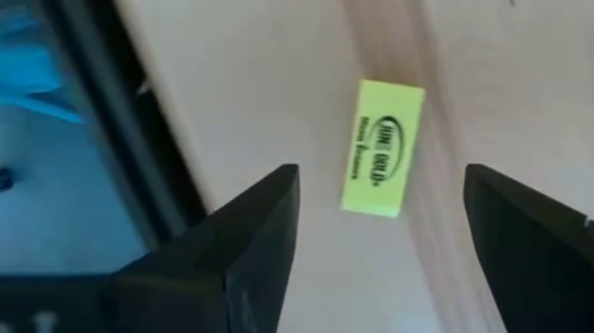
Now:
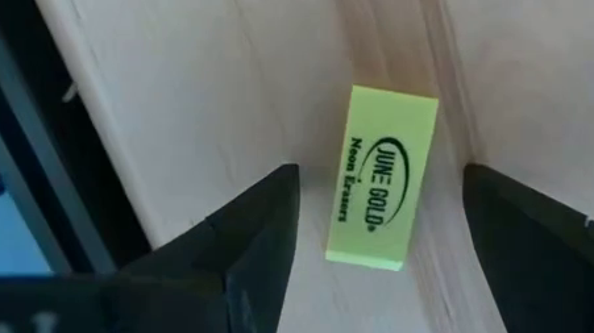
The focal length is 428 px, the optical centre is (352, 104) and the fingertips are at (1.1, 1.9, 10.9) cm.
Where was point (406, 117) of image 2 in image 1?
[401, 102]
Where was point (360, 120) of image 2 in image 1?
[367, 104]
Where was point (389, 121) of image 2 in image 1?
[388, 104]
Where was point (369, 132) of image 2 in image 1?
[374, 112]
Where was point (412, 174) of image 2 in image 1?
[406, 143]
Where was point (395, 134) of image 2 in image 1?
[393, 114]
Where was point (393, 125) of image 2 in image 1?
[391, 107]
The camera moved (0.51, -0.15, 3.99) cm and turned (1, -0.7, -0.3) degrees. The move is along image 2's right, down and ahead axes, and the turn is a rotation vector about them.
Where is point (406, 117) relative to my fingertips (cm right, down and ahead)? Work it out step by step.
In image 1: (401, 102)
Lens distortion: small
With the camera's turn undone = (401, 102) rotated by (-1, 0.7, 0.3) degrees = (406, 110)
Parallax in y = 110 - 117 = -7 px, too small to triangulate
Depth by eye: about 9.7 cm
Right of the camera = (x - centre x) * depth / focal length = (406 - 352) * 9.7 / 428 = 1.2 cm
Down from the camera = (y - centre y) * depth / focal length = (117 - 104) * 9.7 / 428 = 0.3 cm
From the fingertips = (right, down, depth) - fingertips = (1.2, 0.3, 9.7) - (1.1, 1.9, 10.9) = (0.1, -1.6, -1.2) cm
Between the fingers? no
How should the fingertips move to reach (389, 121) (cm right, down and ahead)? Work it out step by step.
In image 1: (388, 104)
Lens distortion: small
With the camera's turn undone = (388, 104) rotated by (-1, 0.7, 0.3) degrees = (393, 112)
Parallax in y = 112 - 121 = -9 px, too small to triangulate
Depth by eye: about 9.8 cm
Right of the camera = (x - centre x) * depth / focal length = (389 - 352) * 9.8 / 428 = 0.8 cm
Down from the camera = (y - centre y) * depth / focal length = (121 - 104) * 9.8 / 428 = 0.4 cm
From the fingertips = (right, down, depth) - fingertips = (0.8, 0.4, 9.8) - (1.1, 1.9, 10.9) = (-0.3, -1.5, -1.1) cm
Between the fingers? maybe
